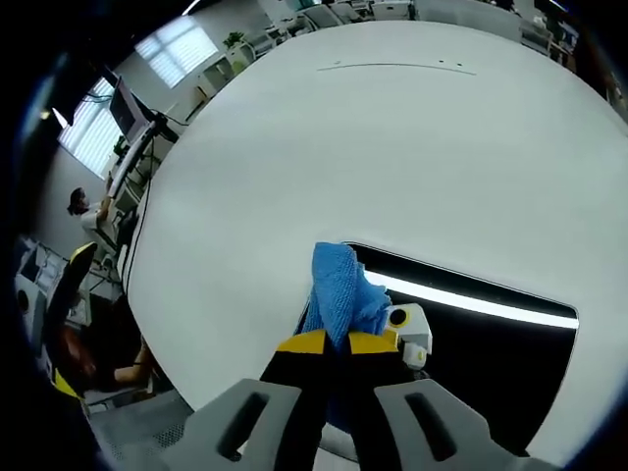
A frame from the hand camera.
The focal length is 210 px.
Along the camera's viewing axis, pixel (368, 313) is 10 cm out.
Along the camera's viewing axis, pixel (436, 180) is 16 cm out.
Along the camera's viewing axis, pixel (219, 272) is 20 cm out.
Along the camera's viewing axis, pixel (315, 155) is 21 cm out.
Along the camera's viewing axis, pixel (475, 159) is 15 cm out.
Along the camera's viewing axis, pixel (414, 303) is 12 cm out.
